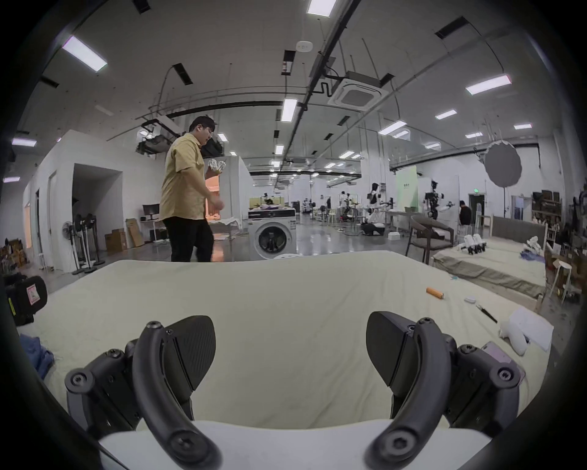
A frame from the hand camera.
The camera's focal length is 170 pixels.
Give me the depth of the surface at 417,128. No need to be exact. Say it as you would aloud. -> Six hundred twenty-three centimetres.
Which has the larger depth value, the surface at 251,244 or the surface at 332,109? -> The surface at 332,109.
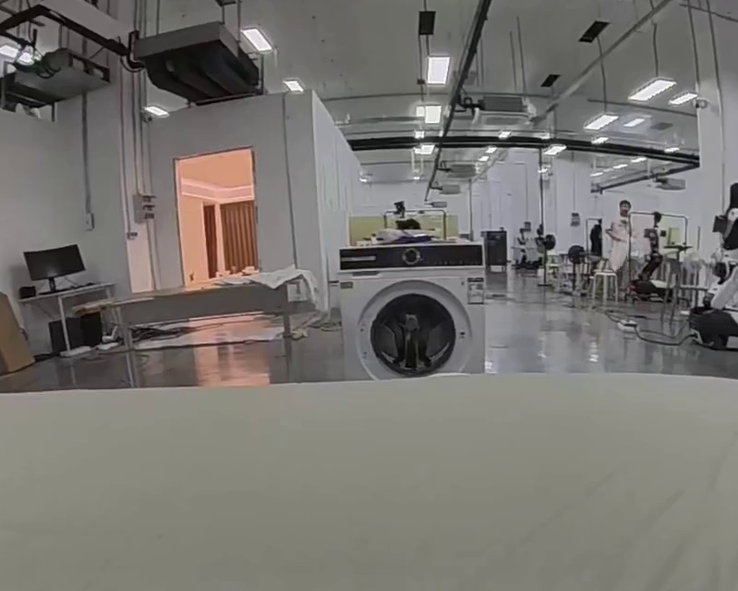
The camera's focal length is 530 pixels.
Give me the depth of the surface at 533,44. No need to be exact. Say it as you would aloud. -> Eight hundred fifty-seven centimetres.
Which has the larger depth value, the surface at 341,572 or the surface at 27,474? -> The surface at 27,474.
